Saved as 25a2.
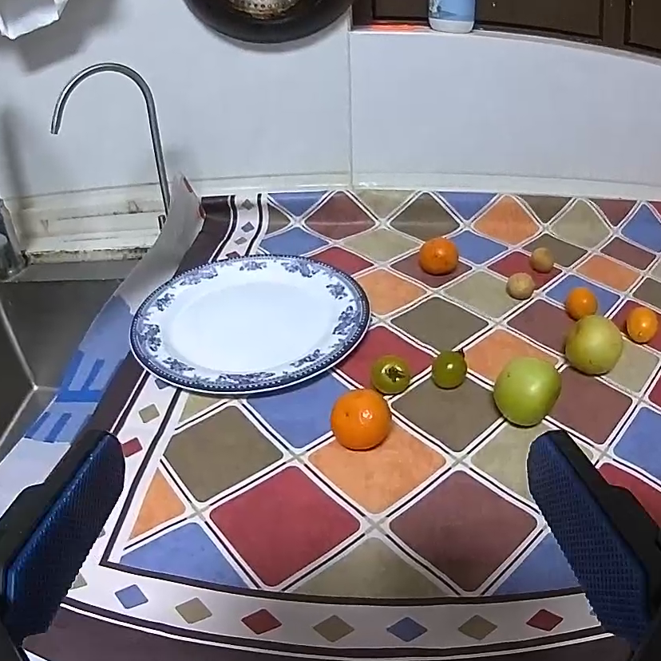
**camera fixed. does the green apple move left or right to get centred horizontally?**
Left.

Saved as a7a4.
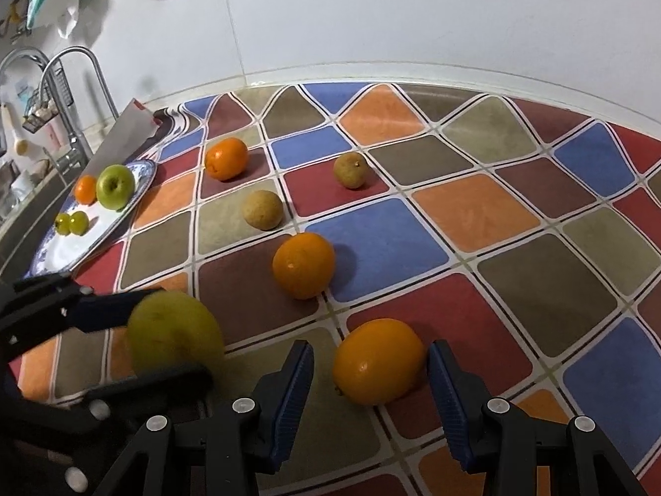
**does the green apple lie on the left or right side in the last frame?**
Left.

